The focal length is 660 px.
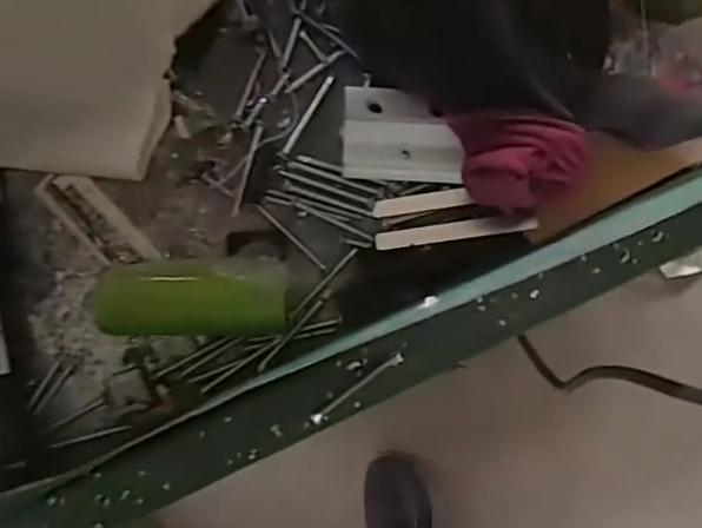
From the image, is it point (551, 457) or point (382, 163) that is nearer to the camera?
point (382, 163)

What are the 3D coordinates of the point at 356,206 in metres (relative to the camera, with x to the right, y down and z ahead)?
(0.003, -0.029, 0.331)

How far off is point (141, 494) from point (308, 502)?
0.787 metres

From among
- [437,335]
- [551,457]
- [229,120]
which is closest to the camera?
[437,335]

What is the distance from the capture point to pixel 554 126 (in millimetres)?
269

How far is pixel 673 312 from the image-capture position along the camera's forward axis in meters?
1.012

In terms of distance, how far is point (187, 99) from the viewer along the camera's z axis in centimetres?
31.8

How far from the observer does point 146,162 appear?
12.95 inches

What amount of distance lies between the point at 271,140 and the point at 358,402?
0.437ft

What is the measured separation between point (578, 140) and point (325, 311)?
0.144 m

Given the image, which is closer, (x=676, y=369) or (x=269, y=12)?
(x=269, y=12)

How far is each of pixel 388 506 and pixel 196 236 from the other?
0.740 m

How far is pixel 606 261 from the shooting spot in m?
0.298

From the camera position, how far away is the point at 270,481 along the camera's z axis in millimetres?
1001

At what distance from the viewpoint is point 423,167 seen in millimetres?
323

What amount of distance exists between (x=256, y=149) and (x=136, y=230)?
0.072 m

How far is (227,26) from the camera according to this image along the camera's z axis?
323 mm

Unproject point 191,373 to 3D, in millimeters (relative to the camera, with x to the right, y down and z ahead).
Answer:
(-81, 55, 335)

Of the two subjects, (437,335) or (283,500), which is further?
(283,500)

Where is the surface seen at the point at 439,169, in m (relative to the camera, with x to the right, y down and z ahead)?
(0.043, -0.046, 0.324)

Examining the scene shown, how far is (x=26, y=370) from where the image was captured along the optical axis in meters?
0.326

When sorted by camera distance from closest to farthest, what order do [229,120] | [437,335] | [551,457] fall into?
[437,335]
[229,120]
[551,457]
